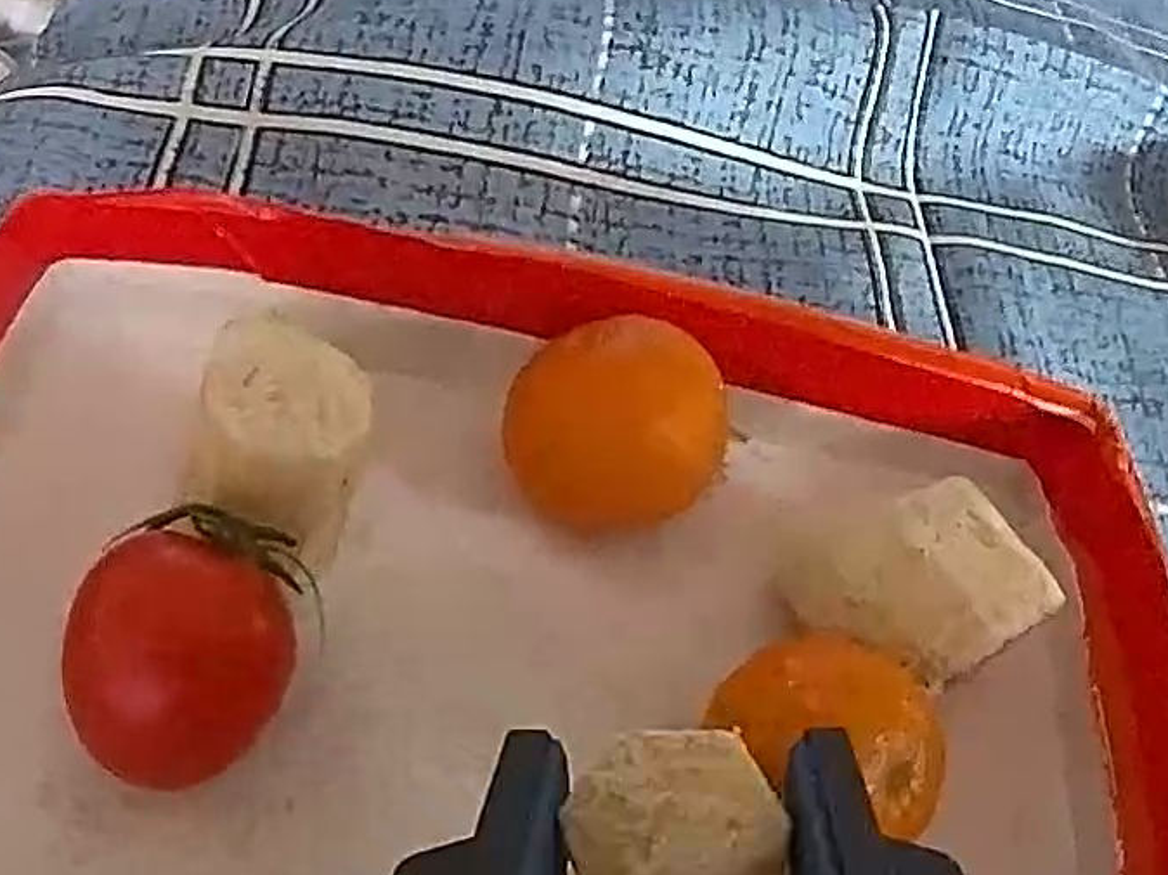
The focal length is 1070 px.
Q1. Edge to edge, how wide is the orange at column 616, row 418, in centimeters?
A1. 3.5 centimetres.

Q2. Which is nearer to the camera, would you say: the red tomato at column 182, row 621 or the orange at column 616, row 418?
A2. The red tomato.

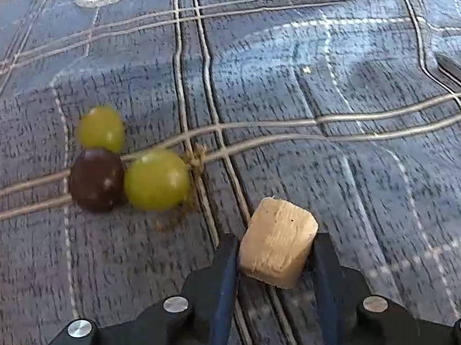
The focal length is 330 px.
Q3. Edge to edge, how wide is the beige cube at column 277, row 240, in centimeters?
A3. 2.3 centimetres.

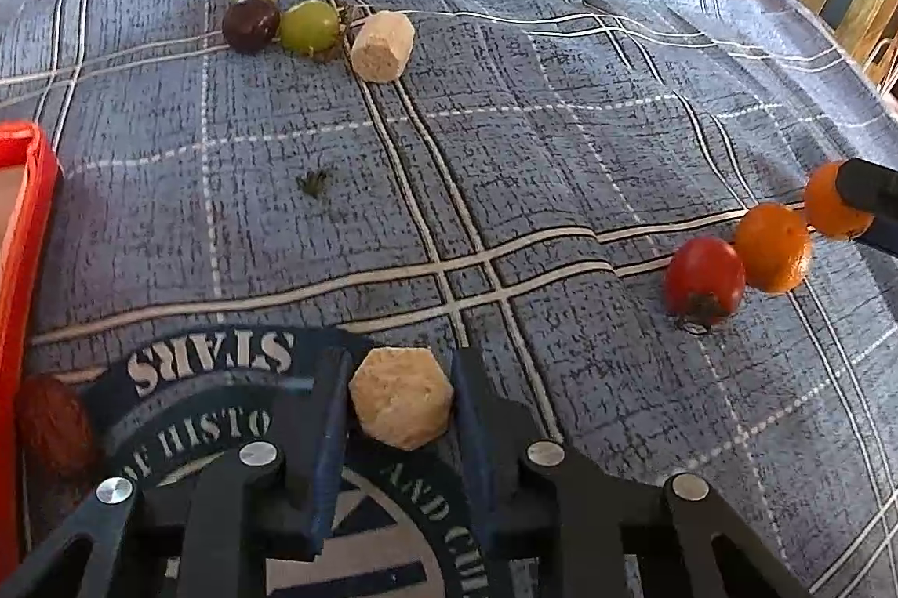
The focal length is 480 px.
Q4. Edge to edge, how wide is the beige cylindrical chunk at column 387, row 36, in centimeters?
A4. 2.4 centimetres.

